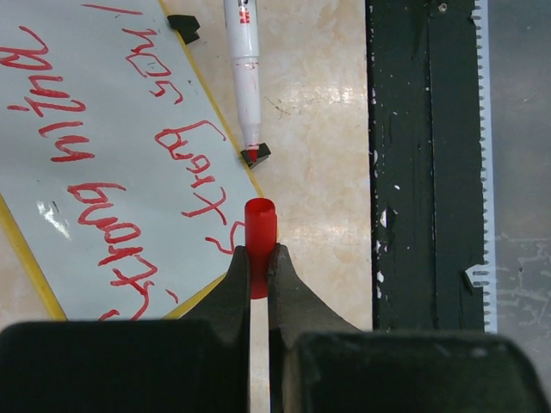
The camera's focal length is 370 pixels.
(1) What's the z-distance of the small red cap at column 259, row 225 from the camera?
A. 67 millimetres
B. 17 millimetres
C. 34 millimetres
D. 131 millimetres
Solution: D
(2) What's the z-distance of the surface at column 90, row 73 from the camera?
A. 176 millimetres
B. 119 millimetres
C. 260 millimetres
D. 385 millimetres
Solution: C
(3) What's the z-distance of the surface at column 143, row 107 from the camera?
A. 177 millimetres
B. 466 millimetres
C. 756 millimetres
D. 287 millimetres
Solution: D
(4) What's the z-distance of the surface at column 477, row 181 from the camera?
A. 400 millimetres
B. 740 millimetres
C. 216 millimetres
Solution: A
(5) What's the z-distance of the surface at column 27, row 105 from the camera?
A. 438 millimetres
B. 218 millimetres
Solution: B
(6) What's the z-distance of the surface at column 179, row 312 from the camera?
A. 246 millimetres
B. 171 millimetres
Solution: A
